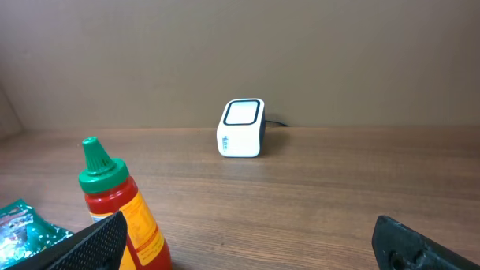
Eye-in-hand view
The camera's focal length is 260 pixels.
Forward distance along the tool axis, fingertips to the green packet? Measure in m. 0.190 m
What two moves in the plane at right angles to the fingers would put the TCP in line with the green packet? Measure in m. left by 0.311 m / down by 0.204 m
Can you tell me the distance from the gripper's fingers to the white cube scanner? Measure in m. 0.424 m
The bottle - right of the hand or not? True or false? false
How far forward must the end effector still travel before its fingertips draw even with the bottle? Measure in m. 0.105 m
